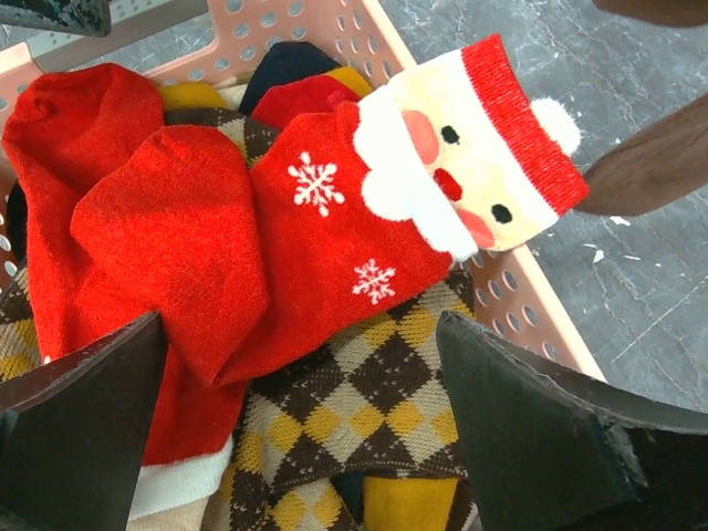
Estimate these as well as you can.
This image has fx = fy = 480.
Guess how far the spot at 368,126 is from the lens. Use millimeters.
It's about 173 mm away.

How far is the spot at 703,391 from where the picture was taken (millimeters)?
Approximately 253 mm.

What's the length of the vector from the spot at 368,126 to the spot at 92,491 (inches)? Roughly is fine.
Roughly 5 in.

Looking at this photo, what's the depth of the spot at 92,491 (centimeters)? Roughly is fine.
I'd say 9 cm.

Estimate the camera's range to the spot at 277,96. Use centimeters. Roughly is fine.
Around 21 cm.

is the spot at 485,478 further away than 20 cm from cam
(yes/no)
No.

